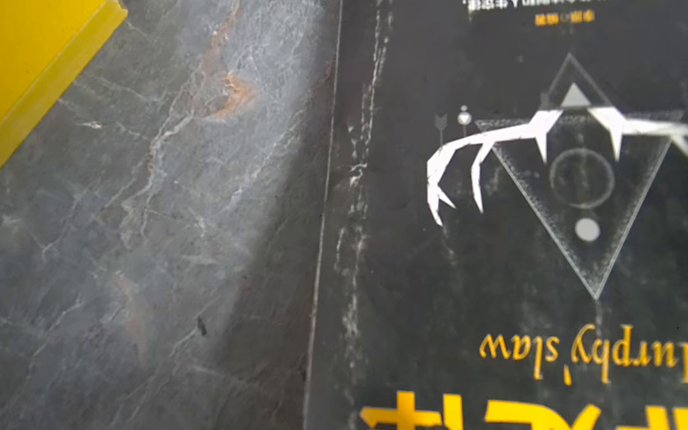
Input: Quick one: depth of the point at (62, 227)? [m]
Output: I'd say 0.141 m.
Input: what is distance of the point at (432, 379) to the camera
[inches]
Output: Roughly 4.1 in.
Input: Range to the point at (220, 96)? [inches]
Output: It's roughly 6.2 in from the lens.
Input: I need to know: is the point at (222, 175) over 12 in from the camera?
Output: No
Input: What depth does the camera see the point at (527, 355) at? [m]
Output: I'd say 0.105 m.
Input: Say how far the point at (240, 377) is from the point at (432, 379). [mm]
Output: Close to 64 mm.
